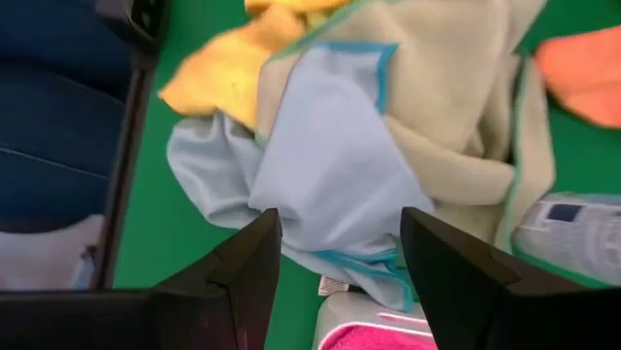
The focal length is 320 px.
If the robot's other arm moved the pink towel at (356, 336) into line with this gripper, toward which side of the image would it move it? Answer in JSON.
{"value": "left"}
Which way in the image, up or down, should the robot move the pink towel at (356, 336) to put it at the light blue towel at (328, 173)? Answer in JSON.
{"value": "up"}
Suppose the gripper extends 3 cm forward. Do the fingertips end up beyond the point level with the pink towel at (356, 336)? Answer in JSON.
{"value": false}
